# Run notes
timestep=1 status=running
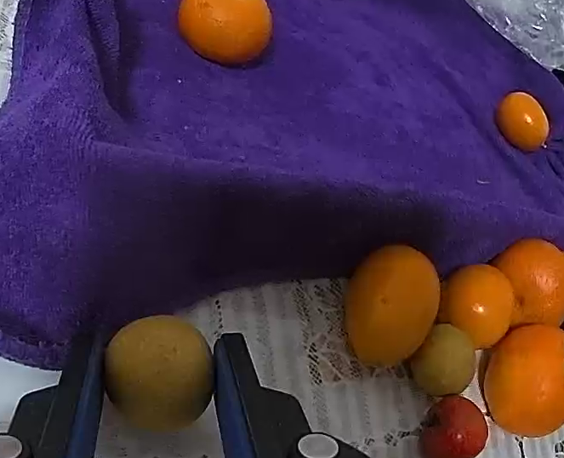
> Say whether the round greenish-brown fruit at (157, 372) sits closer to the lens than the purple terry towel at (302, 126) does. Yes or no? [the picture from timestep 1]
Yes
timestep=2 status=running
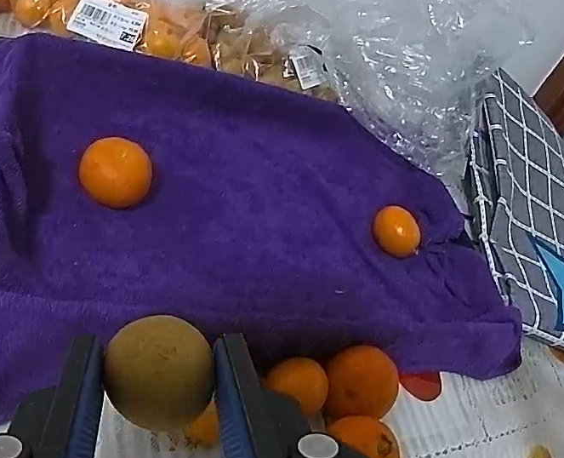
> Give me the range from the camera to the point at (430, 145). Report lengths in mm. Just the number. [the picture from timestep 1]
258
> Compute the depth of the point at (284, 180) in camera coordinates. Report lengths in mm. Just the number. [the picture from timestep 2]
373
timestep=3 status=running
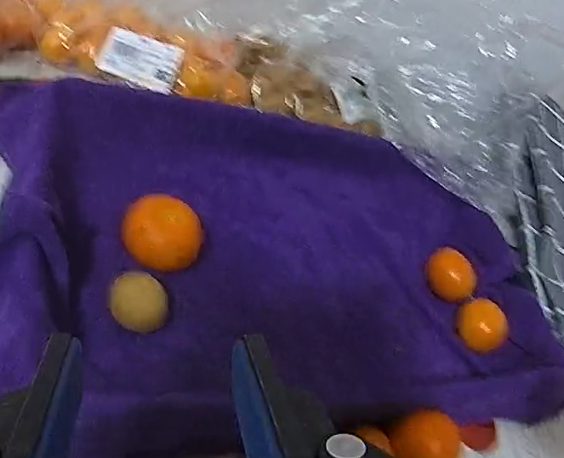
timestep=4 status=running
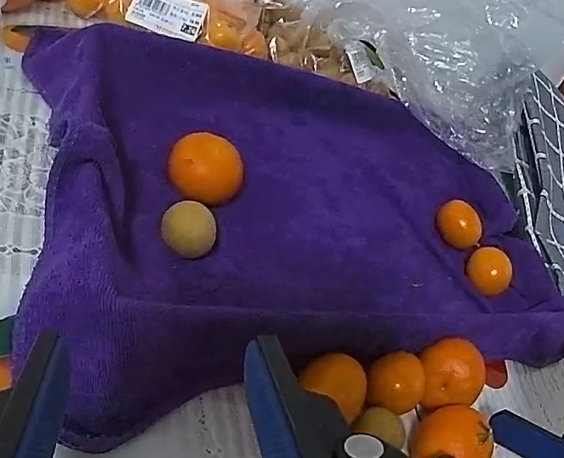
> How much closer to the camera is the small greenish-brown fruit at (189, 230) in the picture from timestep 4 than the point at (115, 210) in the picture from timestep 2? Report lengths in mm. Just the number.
39
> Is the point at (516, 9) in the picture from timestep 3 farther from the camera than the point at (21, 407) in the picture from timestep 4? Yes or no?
Yes
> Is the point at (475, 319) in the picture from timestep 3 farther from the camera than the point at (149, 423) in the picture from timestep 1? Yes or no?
Yes
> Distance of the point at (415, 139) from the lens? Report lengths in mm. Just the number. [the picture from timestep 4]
429
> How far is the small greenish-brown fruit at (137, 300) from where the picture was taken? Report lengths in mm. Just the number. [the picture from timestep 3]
224
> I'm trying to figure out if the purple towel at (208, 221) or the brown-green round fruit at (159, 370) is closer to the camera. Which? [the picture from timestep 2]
brown-green round fruit
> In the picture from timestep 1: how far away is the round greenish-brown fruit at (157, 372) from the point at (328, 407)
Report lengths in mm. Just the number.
69
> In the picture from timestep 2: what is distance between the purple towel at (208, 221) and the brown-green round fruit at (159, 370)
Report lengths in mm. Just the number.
204
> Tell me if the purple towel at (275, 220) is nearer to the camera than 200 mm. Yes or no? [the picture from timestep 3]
No
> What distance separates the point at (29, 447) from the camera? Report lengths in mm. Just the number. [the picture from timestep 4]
75
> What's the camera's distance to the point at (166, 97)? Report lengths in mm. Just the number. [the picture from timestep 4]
325
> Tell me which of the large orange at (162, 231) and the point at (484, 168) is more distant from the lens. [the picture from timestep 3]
point at (484, 168)
